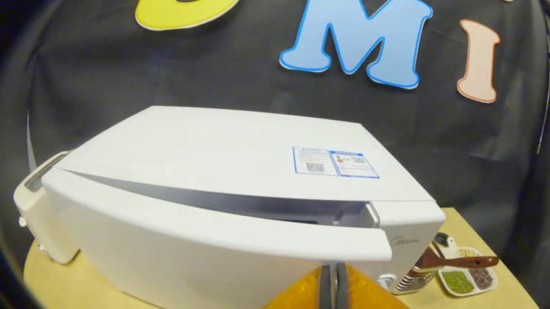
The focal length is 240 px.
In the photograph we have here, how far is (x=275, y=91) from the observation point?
20.83 inches

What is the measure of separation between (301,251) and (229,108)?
1.551 ft

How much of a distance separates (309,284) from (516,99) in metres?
0.927

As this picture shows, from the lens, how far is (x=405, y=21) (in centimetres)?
43.3

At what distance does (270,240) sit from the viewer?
13.6 centimetres

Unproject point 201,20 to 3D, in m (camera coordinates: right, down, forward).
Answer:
(-0.195, -0.352, 0.446)

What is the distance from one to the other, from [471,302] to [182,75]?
34.68 inches

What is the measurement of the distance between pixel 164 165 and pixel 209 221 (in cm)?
11.1

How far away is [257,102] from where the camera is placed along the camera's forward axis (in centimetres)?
54.1

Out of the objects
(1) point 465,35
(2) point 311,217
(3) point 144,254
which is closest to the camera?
(3) point 144,254

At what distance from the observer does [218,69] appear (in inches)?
19.68

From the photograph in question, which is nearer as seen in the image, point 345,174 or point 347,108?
point 345,174

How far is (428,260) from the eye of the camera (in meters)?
0.290

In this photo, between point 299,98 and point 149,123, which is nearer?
point 149,123

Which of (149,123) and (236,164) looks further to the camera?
(149,123)

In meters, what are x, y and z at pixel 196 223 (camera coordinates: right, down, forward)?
(-0.054, 0.050, 0.144)

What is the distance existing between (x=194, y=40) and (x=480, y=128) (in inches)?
33.90

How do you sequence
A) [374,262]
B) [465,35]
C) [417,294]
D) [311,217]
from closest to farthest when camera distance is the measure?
[374,262] → [311,217] → [417,294] → [465,35]

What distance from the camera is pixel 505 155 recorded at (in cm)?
52.5

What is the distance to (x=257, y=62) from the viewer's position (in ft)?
1.638

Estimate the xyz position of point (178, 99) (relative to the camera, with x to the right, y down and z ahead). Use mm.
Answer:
(-241, -148, 521)

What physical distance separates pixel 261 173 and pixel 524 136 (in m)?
0.972

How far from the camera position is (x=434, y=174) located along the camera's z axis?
0.595 metres
